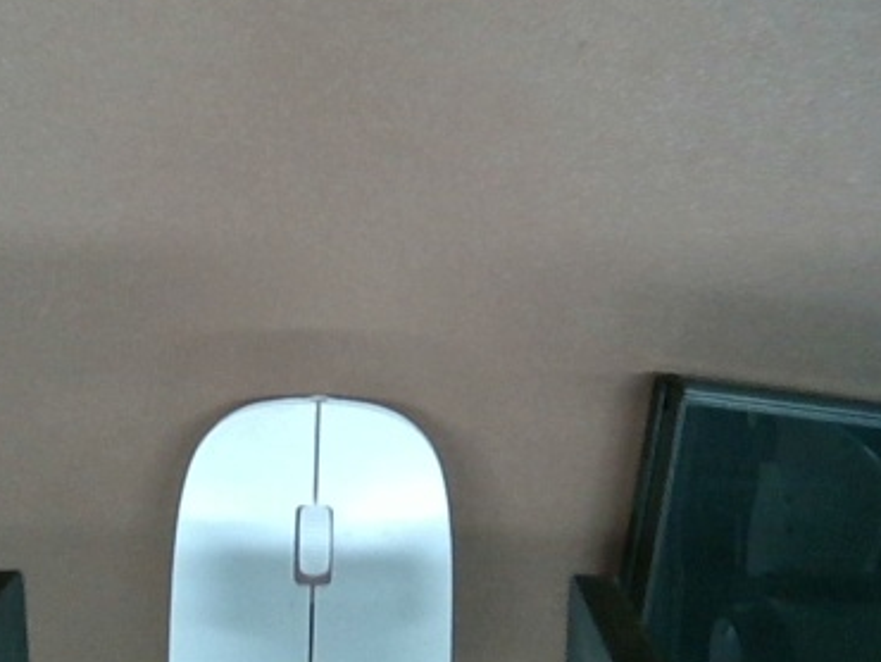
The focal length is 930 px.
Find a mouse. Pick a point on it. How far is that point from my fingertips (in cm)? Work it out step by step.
Where the fingertips would meet: pixel (297, 628), depth ≈ 16.4 cm
Mouse: pixel (313, 536), depth ≈ 18.1 cm
Ahead = object depth − fingertip depth = 18.1 − 16.4 = 1.7 cm
Right of the fingertips ≈ 0.2 cm
Down from the fingertips ≈ -1.2 cm
Total distance = √(ahead² + right² + down²) = √(1.7² + 0.2² + (-1.2)²) = 2.1 cm
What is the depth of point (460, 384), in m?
0.198
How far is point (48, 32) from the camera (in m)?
0.190
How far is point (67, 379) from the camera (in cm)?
19.7
